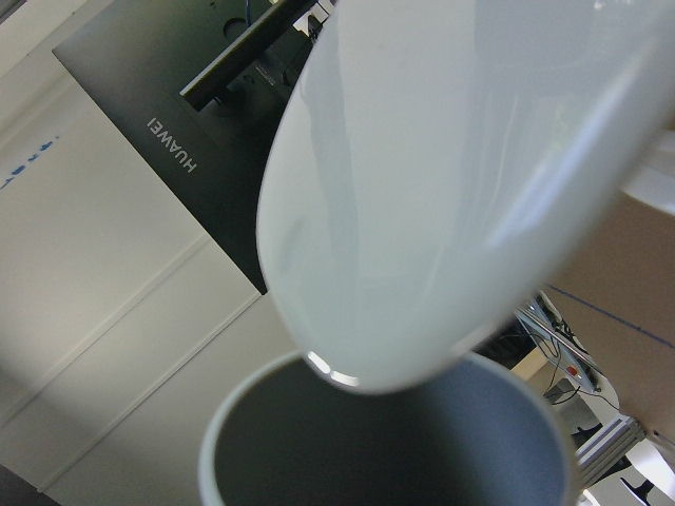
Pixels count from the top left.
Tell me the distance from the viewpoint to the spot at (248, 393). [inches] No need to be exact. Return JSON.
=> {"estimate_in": 5}
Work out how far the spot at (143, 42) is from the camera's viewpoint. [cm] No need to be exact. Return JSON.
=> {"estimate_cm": 77}
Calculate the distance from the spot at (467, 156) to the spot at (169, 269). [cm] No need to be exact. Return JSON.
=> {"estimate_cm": 265}
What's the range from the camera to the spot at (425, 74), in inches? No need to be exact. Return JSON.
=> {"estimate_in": 4}
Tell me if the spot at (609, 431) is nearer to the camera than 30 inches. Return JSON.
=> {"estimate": false}
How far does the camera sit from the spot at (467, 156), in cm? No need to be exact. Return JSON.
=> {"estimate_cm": 9}
